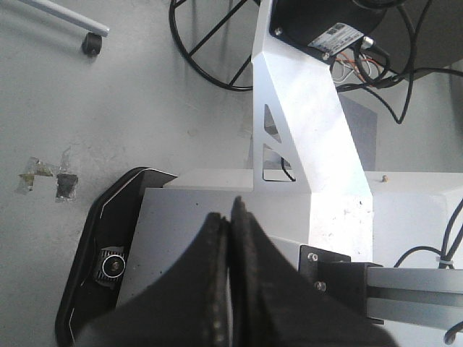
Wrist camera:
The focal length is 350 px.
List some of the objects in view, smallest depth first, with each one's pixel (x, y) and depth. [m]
1. silver metal rail: [433, 298]; 0.261 m
2. white metal frame: [298, 113]; 0.461 m
3. black metal ring: [175, 33]; 1.305 m

